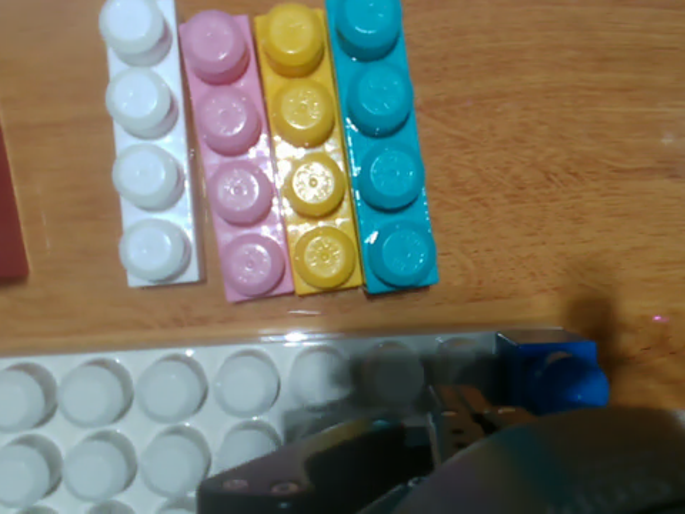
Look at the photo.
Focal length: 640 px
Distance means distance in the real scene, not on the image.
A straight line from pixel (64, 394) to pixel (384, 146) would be 0.17 m long.
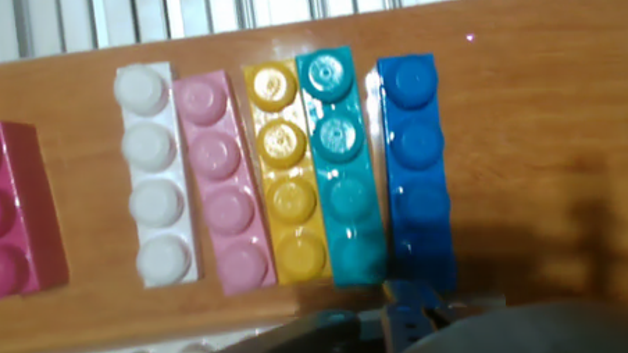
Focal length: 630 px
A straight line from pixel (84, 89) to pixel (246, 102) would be 0.10 m long.
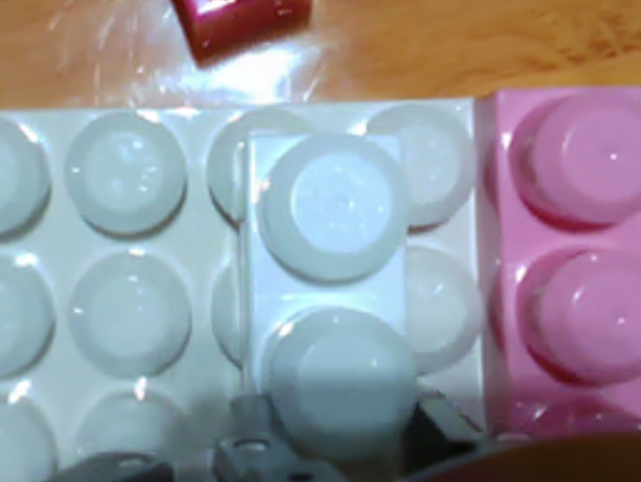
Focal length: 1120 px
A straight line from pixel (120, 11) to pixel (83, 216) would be 0.06 m long.
